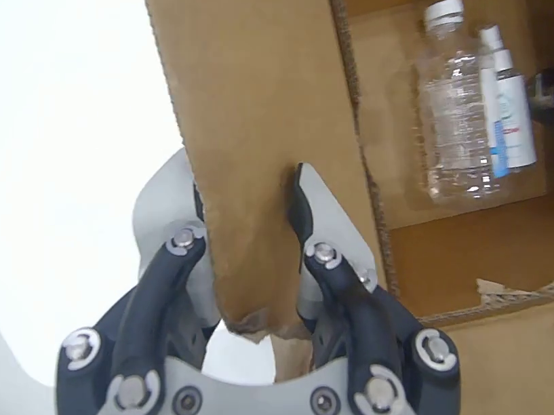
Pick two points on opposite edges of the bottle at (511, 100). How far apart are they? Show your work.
Physical span ≈ 13.5 cm
Endpoints: (495, 25), (525, 167)
Span in pixels = √((525 − 495)² + (167 − 25)²) = 145 px
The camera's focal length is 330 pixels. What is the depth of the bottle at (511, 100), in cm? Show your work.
Distance = focal length × physical span ÷ span in pixels = 330 × 13.5 ÷ 145 = 30.7 cm
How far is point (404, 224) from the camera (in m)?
0.330
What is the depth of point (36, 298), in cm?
37.5
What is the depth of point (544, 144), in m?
0.306
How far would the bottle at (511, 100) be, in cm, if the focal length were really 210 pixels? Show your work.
Distance = focal length × physical span ÷ span in pixels = 210 × 13.5 ÷ 145 = 19.6 cm
